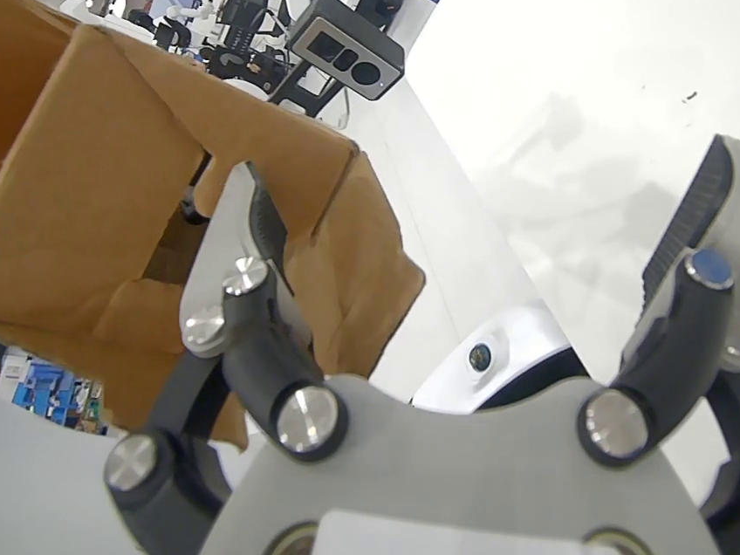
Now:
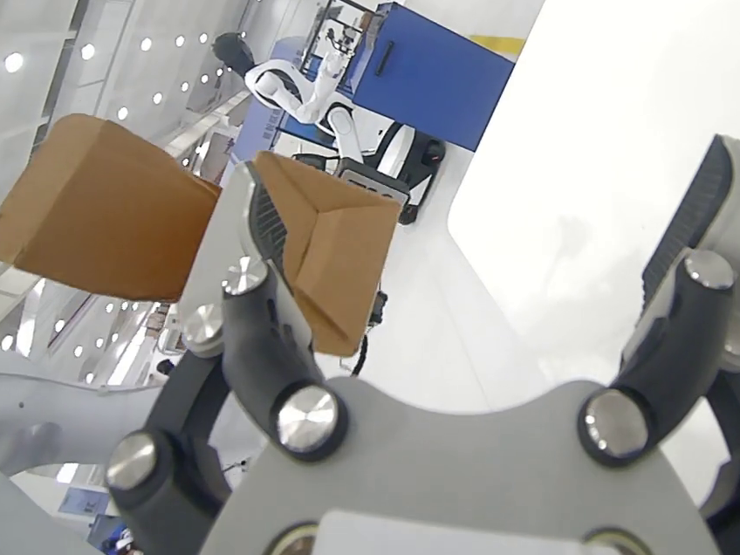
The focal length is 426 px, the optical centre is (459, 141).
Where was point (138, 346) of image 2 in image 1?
hidden
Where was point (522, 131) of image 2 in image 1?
out of view
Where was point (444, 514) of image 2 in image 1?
on the gripper
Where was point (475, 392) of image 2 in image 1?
[411, 235]
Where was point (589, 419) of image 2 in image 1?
on the gripper
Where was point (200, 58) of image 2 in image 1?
out of view
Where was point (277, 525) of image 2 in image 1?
on the gripper
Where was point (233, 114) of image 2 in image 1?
out of view
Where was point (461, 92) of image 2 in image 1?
out of view
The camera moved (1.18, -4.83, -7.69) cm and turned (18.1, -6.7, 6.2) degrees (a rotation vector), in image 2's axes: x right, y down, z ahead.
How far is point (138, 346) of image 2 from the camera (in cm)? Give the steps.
In image 1: hidden, so can't triangulate
Depth by eye ≈ 515.6 cm
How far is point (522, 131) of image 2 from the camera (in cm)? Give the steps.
In image 1: out of view, so can't triangulate
Depth by eye ≈ 68.9 cm
